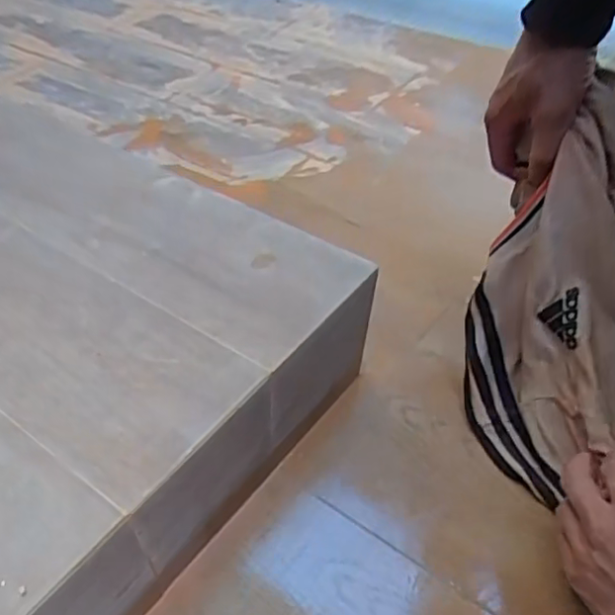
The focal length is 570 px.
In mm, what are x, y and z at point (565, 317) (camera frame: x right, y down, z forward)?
(207, 16, 515)

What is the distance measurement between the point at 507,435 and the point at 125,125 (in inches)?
30.97

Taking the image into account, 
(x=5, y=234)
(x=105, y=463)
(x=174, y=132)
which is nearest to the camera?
(x=105, y=463)

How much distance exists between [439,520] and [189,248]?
329 mm

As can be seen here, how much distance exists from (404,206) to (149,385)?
55.2cm

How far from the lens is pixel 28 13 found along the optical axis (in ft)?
4.319

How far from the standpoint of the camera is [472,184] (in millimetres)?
901

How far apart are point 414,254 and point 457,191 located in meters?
0.163

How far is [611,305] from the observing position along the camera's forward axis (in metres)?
0.507

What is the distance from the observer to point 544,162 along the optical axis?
53.3cm

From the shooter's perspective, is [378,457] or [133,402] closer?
[133,402]

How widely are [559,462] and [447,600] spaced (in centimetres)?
16.3

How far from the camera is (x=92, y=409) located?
15.35 inches

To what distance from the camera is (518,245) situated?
1.781ft

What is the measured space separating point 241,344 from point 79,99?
0.800 meters

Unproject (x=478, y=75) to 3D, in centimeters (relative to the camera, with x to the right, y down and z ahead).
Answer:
(27.3, -37.1, 112.3)

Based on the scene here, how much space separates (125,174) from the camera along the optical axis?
615 mm

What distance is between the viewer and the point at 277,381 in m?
0.430

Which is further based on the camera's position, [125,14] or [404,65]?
[125,14]

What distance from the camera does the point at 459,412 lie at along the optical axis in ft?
1.888

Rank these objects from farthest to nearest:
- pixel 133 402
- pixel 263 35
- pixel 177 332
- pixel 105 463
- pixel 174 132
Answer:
1. pixel 263 35
2. pixel 174 132
3. pixel 177 332
4. pixel 133 402
5. pixel 105 463

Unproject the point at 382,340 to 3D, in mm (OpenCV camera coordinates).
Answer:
(78, 42, 651)

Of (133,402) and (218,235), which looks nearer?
(133,402)
